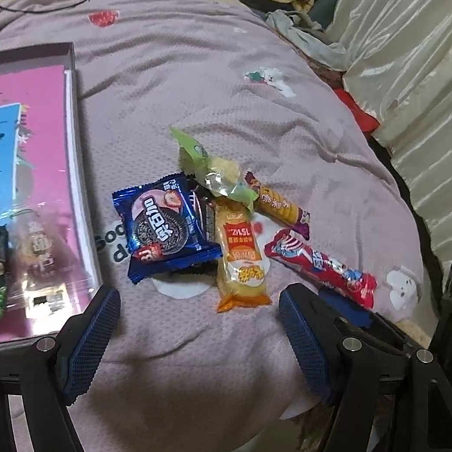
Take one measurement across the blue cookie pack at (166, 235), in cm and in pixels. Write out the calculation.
Actual span ≈ 6.7 cm
Opposite edges: (151, 183), (177, 270)
Span in the image = √((177 − 151)² + (270 − 183)²) = 91 px
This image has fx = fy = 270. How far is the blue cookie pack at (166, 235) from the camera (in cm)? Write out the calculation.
Distance from the camera = focal length × actual span ÷ span in the image = 270 × 6.7 ÷ 91 = 19.9 cm
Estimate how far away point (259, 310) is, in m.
0.206
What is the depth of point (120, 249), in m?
0.199
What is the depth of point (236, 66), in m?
0.371
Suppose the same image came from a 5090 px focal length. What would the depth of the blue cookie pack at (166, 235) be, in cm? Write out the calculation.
Distance from the camera = focal length × actual span ÷ span in the image = 5090 × 6.7 ÷ 91 = 374.8 cm
